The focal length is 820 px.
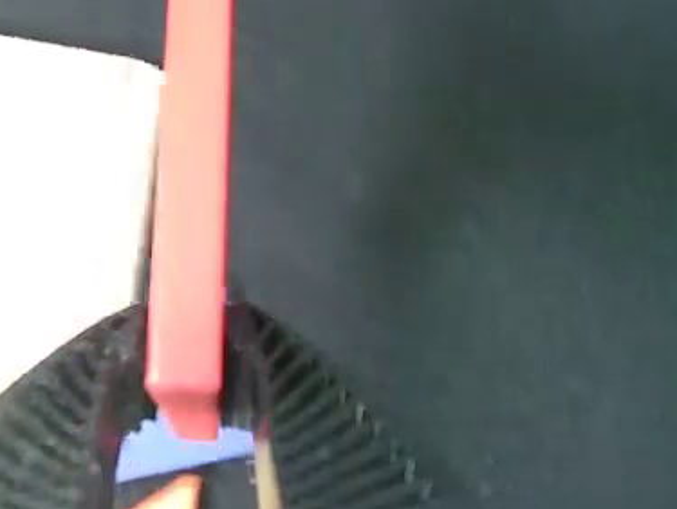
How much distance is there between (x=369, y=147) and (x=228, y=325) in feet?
0.33

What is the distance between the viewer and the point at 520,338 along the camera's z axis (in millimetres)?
226

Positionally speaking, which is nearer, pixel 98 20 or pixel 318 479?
pixel 318 479

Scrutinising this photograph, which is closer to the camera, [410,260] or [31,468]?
[31,468]

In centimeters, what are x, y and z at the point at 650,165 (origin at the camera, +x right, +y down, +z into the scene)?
(7.8, -2.3, 21.8)

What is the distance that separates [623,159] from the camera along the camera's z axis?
0.713ft

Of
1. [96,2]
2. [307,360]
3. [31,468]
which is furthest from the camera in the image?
[96,2]

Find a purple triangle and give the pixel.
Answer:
(194, 452)

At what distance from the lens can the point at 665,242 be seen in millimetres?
223

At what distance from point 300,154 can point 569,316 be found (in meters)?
0.08

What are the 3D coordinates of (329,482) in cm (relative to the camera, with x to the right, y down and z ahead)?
(-0.1, 2.6, 9.4)

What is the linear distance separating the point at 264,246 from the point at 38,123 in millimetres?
67

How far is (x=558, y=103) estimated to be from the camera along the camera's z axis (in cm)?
21.3

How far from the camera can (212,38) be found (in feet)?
0.40

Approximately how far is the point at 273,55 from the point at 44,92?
6.0 cm

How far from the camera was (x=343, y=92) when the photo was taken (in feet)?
0.69

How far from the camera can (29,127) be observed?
0.20 metres

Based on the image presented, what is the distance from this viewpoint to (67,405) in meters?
0.10
